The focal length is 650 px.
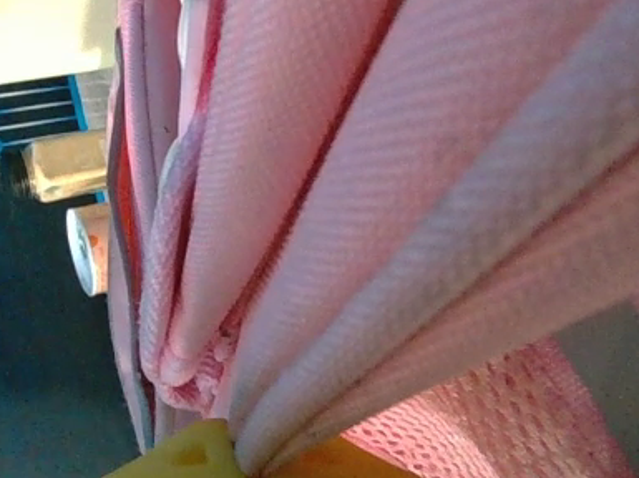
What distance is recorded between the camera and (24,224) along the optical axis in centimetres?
68.8

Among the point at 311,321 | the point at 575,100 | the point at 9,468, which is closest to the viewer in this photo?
the point at 575,100

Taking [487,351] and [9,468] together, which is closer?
[487,351]

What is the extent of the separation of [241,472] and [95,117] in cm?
62.2

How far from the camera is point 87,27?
0.40 metres

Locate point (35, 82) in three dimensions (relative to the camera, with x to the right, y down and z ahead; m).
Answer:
(-0.324, -0.180, 0.707)

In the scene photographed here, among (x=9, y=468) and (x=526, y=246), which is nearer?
(x=526, y=246)

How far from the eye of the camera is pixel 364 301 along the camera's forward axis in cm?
6.4

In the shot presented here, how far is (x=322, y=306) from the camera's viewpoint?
70 millimetres

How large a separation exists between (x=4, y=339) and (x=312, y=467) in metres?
0.69

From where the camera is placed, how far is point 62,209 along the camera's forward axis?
711 mm

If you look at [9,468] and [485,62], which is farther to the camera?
[9,468]

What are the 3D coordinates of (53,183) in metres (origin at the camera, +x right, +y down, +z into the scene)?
(-0.210, -0.044, 0.494)

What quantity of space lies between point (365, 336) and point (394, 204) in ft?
0.04

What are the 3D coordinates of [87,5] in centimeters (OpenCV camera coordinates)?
(-14.7, -14.8, 39.3)

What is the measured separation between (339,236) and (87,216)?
0.48 meters

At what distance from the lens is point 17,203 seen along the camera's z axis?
2.254 feet

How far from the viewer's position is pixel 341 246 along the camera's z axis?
68mm

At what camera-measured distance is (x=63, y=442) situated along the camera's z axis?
693 mm

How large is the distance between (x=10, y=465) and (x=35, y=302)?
6.82 inches

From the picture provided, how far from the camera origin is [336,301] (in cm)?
6.9

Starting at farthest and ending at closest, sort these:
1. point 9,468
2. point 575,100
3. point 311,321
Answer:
point 9,468, point 311,321, point 575,100
